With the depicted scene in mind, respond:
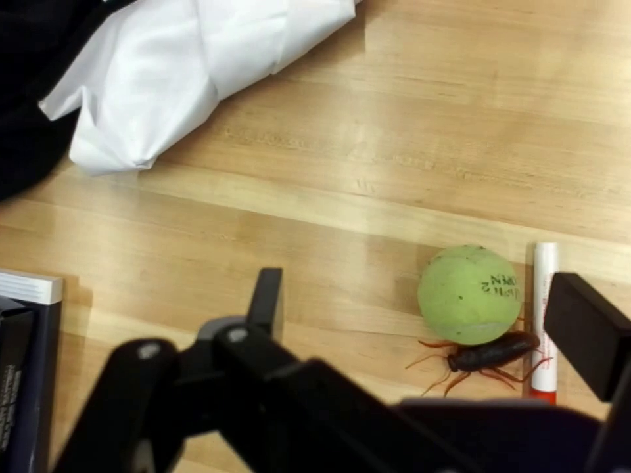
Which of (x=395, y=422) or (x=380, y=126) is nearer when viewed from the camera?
(x=395, y=422)

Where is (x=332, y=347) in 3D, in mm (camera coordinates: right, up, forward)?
(13, -85, 369)

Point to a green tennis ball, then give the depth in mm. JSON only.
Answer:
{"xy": [469, 294], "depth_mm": 282}

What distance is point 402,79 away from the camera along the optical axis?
13.73 inches

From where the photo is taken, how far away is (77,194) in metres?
0.411

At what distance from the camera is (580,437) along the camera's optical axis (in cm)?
8.4

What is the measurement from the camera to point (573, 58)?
0.324 meters

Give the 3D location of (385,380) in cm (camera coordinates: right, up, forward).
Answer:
(5.3, -10.8, 36.1)

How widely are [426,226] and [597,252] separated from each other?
4.59 inches

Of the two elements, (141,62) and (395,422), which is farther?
(141,62)

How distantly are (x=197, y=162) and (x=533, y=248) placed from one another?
261mm

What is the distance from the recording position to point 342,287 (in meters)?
0.365

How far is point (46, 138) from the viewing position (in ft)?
1.257

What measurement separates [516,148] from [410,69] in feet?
0.308

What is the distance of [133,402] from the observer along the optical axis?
0.294ft

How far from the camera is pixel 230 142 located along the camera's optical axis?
0.379m

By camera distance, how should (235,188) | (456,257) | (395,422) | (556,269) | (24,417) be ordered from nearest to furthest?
1. (395,422)
2. (456,257)
3. (556,269)
4. (235,188)
5. (24,417)

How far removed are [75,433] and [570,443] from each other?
0.085 metres
